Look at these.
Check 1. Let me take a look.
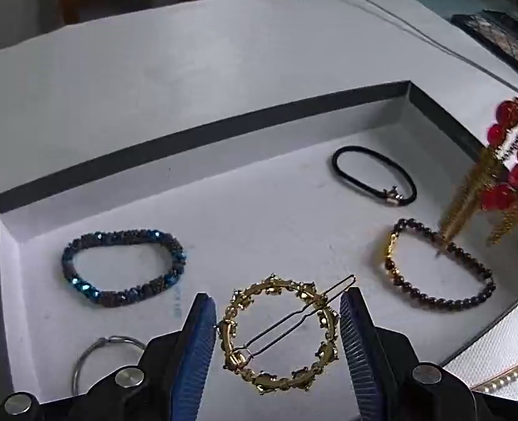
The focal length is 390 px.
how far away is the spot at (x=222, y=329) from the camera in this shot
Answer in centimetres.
12.0 cm

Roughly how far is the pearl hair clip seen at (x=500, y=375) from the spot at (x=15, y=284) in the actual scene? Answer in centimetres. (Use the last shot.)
26.6 cm

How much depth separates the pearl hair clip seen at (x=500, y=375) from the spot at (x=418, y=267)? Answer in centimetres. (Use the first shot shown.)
4.2 cm

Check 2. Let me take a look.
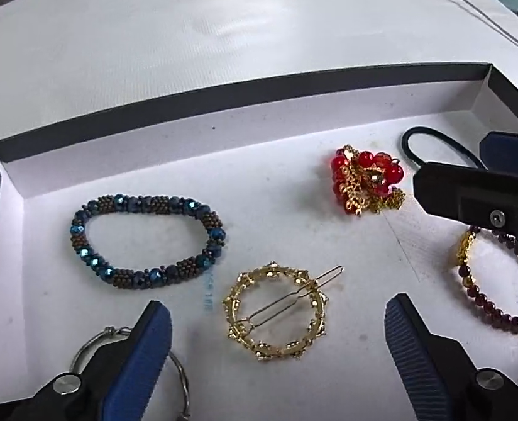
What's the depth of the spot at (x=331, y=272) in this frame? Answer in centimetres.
15.9 cm

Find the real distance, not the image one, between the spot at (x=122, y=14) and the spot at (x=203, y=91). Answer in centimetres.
19.8 cm

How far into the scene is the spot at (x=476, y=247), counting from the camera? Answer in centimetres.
16.9 cm

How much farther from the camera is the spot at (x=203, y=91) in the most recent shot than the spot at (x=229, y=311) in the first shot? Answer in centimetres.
4.3 cm

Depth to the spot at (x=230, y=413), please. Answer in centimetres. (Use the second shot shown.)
12.5 cm

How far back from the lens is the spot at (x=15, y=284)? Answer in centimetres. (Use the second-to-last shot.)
18.1 cm

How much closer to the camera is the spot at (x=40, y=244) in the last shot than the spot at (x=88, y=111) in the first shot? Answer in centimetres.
12.7 cm

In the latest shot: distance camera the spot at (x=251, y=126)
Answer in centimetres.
19.0 cm

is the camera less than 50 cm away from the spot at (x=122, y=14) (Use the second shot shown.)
yes

